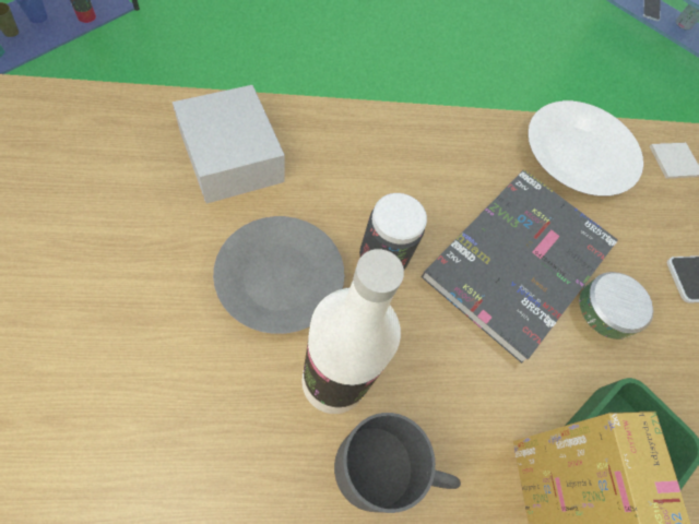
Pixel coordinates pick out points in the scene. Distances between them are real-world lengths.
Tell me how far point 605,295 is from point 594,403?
0.144m

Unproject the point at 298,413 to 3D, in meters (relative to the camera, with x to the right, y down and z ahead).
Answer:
(-0.057, 0.171, 0.555)

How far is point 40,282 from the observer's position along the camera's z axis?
586mm

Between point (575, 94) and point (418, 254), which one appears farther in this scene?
point (575, 94)

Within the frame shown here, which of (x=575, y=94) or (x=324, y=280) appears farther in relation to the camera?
(x=575, y=94)

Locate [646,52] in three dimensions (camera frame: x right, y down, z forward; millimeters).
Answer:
(1188, -838, 1972)

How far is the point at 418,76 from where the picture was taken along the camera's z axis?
1753mm

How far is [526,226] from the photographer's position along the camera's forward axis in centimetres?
68.6

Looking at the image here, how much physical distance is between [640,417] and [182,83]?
1.600 m

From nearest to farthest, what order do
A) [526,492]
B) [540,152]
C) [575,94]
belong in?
1. [526,492]
2. [540,152]
3. [575,94]

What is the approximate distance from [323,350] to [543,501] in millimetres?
300

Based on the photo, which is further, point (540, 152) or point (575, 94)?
point (575, 94)

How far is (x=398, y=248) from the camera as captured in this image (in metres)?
0.568

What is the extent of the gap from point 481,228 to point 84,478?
551mm

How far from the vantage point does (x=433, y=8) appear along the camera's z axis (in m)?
1.933

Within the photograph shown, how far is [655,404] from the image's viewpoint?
0.568m

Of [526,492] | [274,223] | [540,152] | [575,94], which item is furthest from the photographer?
[575,94]

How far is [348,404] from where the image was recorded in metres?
0.516

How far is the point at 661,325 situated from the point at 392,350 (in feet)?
1.531

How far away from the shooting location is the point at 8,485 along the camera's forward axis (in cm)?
49.0

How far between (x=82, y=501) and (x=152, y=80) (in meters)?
1.430

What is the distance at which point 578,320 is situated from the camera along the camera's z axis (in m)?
0.651

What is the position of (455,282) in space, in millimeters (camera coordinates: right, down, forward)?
(137, 26, 633)
